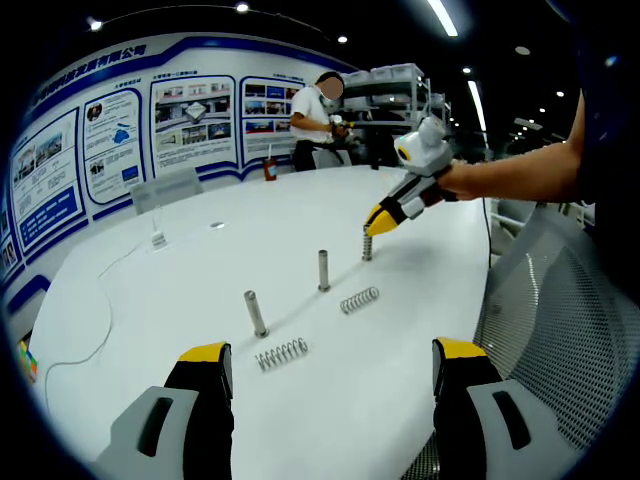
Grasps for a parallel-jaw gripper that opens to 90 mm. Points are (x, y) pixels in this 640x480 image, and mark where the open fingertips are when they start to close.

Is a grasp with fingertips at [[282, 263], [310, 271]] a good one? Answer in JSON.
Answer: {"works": false, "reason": "misses"}

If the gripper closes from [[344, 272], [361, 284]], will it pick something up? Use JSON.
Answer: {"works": false, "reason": "misses"}

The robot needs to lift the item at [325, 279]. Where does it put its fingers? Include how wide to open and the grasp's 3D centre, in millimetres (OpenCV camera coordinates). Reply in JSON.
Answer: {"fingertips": [[307, 269], [339, 277]], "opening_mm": 46, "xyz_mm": [-3, 36, 273]}

